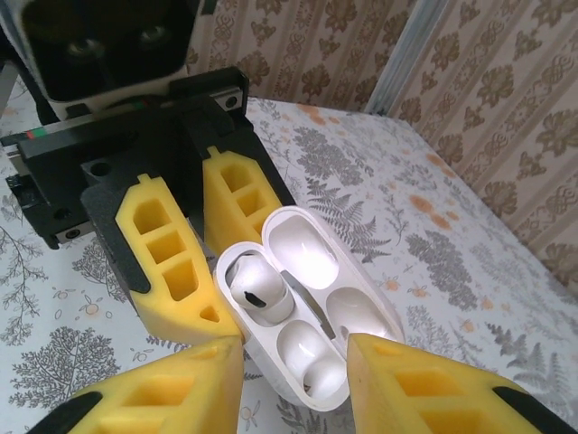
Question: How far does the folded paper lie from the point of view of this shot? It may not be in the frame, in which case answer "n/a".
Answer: n/a

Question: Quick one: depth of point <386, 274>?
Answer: approximately 411 mm

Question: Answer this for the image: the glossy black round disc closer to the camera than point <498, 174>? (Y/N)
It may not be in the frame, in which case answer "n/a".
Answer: n/a

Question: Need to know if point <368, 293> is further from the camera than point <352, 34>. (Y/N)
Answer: N

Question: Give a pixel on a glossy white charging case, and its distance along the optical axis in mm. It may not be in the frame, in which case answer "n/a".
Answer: <357, 316>, 110 mm

